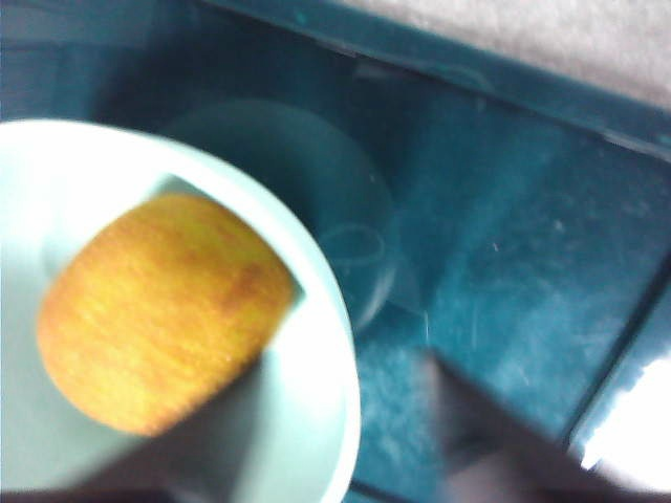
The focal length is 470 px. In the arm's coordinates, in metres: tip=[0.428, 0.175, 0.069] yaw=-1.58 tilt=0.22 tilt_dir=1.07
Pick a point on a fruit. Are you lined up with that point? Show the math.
Fruit: pixel (175, 296)
Spot straight below the gripper: (347, 363)
Gap right in the picture ~ -0.031 m
Gap up in the picture ~ 0.026 m
Picture right, in the arm's axes = (cos(yaw), sin(yaw)) = (cos(-1.58), sin(-1.58)) = (-0.009, -1.000)
Picture up, in the arm's axes = (-sin(yaw), cos(yaw)) = (1.000, -0.009)
Move = gap right * picture right + gap up * picture up = -0.031 * (-0.009, -1.000) + 0.026 * (1.000, -0.009) = (0.026, 0.031) m
Target = tip + move = (0.428, 0.175) + (0.026, 0.031) = (0.454, 0.206) m
Length of the move = sqrt(0.026**2 + 0.031**2) = 0.040 m
Lined up (within 0.02 m)? 0.040 >= 0.02, so no
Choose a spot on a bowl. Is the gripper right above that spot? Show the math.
Bowl: pixel (276, 439)
Spot straight below the gripper: (347, 363)
Gap right in the picture ~ -0.015 m
Gap up in the picture ~ -0.015 m
Picture right, in the arm's axes = (cos(yaw), sin(yaw)) = (cos(-1.58), sin(-1.58)) = (-0.009, -1.000)
Picture up, in the arm's axes = (-sin(yaw), cos(yaw)) = (1.000, -0.009)
Move = gap right * picture right + gap up * picture up = -0.015 * (-0.009, -1.000) + (-0.015) * (1.000, -0.009) = (-0.015, 0.015) m
Target = tip + move = (0.428, 0.175) + (-0.015, 0.015) = (0.413, 0.190) m
Length of the move = sqrt((-0.015)**2 + 0.015**2) = 0.021 m
Lined up (within 0.02 m)? 0.021 >= 0.02, so no
